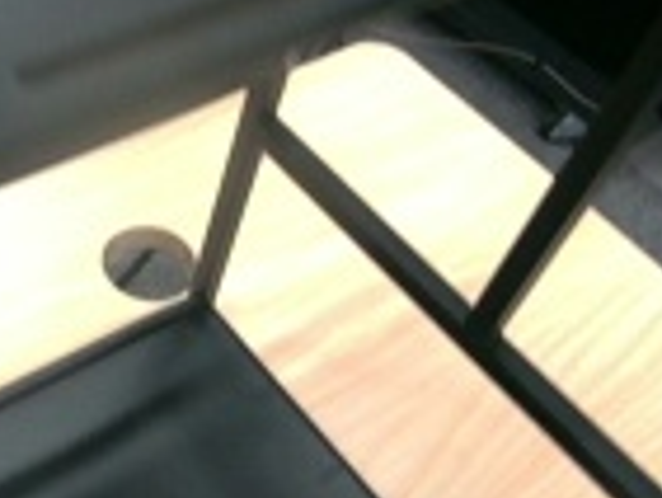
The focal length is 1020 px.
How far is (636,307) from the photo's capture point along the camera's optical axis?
0.566m

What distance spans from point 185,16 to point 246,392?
0.292 meters

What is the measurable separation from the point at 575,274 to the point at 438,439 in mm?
140

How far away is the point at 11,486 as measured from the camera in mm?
395

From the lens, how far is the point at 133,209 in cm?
52.1

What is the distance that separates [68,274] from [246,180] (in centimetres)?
11.9

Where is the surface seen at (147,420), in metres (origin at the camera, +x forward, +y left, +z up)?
(0.433, 0.079, -0.074)

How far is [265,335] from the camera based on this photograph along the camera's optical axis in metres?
0.490

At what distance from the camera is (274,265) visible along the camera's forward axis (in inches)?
20.53

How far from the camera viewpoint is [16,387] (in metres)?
0.420

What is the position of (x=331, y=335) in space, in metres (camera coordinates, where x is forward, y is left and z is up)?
(0.501, 0.003, -0.042)

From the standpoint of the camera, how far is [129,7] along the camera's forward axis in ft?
0.592

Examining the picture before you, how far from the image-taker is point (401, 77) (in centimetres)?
65.0

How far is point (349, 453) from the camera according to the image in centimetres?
46.0

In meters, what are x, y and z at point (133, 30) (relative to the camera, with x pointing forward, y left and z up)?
(0.177, 0.035, 0.038)

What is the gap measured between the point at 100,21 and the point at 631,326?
0.431 meters
